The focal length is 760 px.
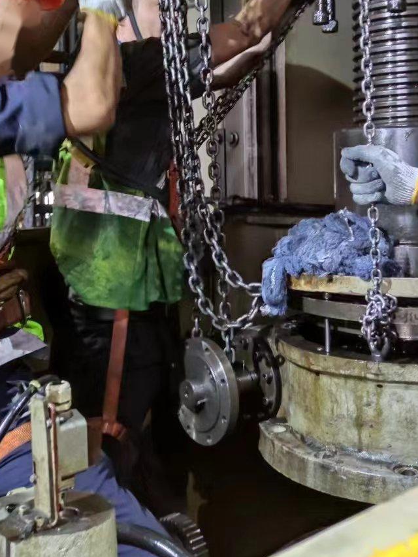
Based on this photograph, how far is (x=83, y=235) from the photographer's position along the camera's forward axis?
8.18 ft

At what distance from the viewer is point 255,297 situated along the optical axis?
219 centimetres

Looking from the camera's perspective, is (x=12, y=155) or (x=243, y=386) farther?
(x=243, y=386)

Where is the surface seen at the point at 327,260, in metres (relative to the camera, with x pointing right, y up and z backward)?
(0.30, 0.05, -1.92)

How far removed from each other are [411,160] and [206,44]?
2.05 ft

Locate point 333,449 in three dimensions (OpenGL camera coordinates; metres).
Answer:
(0.32, -0.43, -2.00)

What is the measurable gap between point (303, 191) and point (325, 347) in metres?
1.43

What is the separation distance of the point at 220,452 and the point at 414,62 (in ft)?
6.31

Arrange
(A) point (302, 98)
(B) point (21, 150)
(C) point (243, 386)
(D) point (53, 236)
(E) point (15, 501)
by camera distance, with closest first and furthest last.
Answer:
(E) point (15, 501) → (B) point (21, 150) → (C) point (243, 386) → (D) point (53, 236) → (A) point (302, 98)

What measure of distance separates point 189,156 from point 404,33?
0.68 m

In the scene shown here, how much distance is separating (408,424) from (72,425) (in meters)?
0.99

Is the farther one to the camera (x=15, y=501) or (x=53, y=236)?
(x=53, y=236)

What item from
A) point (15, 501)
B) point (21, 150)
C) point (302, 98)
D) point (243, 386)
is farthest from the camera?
point (302, 98)

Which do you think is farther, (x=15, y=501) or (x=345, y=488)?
(x=345, y=488)

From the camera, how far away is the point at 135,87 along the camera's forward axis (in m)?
2.39

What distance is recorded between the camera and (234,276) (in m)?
2.05

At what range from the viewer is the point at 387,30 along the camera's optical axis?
1956 mm

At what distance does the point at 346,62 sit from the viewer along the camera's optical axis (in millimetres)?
3320

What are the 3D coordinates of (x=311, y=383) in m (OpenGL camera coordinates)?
(0.27, -0.27, -2.04)

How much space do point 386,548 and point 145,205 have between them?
1.86m

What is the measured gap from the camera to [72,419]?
125 cm

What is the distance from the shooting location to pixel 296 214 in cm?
297

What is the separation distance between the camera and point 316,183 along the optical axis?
3.36 meters
